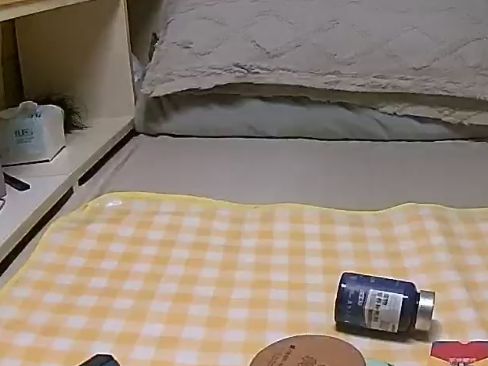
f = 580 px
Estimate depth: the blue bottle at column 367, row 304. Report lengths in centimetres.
53.7 cm
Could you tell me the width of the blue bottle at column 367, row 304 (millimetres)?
50 mm
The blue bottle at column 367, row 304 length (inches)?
3.6 in
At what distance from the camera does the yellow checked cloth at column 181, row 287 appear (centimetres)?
60.6 cm
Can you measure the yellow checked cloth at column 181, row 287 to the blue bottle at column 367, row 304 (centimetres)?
20.3 cm
